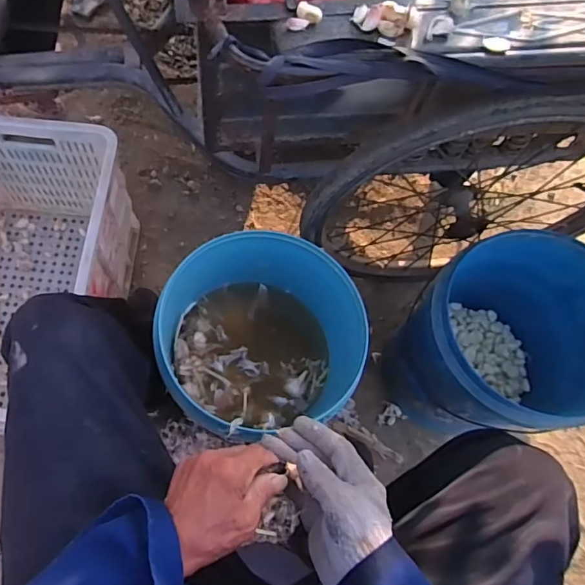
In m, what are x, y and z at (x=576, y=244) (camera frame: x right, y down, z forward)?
(0.446, -0.074, 0.849)

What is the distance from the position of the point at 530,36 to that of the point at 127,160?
870mm

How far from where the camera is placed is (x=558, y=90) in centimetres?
62.6

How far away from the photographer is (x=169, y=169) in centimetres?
114.1

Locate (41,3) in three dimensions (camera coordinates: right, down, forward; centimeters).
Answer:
(-47.5, -54.1, 89.0)

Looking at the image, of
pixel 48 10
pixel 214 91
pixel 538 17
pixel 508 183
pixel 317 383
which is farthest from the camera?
pixel 508 183

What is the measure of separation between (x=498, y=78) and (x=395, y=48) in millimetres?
121

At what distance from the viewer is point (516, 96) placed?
2.071ft

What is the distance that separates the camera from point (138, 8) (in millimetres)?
1260

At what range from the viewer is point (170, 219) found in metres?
1.115

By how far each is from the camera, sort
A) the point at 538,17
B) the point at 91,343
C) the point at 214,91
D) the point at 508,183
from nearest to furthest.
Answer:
1. the point at 91,343
2. the point at 538,17
3. the point at 214,91
4. the point at 508,183

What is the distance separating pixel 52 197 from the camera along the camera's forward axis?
1019 mm

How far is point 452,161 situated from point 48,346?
0.673 m

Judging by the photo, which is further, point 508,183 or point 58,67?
point 508,183

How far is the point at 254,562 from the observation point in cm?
65.5

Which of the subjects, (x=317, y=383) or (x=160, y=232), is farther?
(x=160, y=232)

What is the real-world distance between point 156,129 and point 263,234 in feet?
1.942

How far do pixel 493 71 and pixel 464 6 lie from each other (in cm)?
8.4

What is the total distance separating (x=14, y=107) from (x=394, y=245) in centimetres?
93.3

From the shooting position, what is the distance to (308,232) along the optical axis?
0.881m

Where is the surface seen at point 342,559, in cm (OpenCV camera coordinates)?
(3.9, 22.4, 40.8)

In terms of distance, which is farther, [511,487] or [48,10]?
[48,10]

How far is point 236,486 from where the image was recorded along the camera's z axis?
0.412 m
